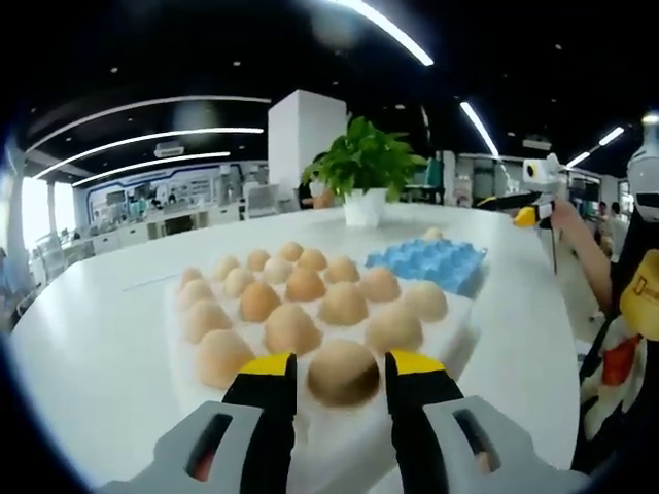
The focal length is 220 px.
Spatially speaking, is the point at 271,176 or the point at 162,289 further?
the point at 271,176

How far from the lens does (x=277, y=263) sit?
24.8 cm

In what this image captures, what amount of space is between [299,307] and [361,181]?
0.513 m

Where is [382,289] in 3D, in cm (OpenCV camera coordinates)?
(4.2, 3.6, 19.7)

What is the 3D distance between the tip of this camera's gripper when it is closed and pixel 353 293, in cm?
5.7

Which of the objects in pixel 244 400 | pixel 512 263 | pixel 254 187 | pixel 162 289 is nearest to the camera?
pixel 244 400

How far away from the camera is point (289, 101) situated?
2.930m

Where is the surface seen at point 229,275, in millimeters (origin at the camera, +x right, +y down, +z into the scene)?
(-116, 26, 214)

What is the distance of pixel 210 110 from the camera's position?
2952 mm

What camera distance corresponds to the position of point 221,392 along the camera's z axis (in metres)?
0.090

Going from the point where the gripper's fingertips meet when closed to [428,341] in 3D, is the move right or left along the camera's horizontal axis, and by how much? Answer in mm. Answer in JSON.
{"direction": "right", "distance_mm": 68}

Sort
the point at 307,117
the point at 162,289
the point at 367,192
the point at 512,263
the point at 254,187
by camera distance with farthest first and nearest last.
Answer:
the point at 307,117
the point at 254,187
the point at 367,192
the point at 512,263
the point at 162,289

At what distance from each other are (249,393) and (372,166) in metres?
0.602

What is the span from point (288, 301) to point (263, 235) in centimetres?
48.5

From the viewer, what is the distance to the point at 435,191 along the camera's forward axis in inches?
63.93

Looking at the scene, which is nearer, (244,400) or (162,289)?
(244,400)

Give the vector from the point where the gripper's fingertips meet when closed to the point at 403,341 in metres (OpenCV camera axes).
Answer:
(0.045, 0.007, 0.003)

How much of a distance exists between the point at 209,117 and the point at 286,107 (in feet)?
5.705

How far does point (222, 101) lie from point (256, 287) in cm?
421.0

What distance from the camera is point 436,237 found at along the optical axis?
0.398 meters

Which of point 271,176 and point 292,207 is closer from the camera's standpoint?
point 292,207

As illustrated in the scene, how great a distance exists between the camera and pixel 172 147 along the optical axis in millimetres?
4142

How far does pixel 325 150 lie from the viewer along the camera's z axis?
332.6cm

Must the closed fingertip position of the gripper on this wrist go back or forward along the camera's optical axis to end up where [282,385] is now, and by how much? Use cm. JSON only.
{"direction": "back", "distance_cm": 5.1}

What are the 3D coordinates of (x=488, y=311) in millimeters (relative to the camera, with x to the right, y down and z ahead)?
(184, 73, 211)

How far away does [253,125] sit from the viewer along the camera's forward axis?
4.110 meters

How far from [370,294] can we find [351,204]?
0.546 metres
